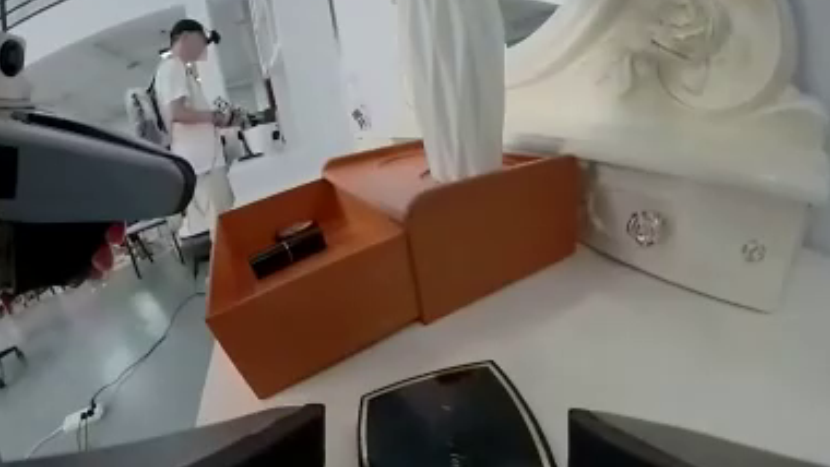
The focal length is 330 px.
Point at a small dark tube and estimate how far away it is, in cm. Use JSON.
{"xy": [289, 252], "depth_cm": 29.6}
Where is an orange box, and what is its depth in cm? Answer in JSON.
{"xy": [322, 308], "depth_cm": 16.2}
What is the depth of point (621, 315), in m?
0.186
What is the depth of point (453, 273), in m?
0.201
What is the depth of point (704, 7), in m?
0.189
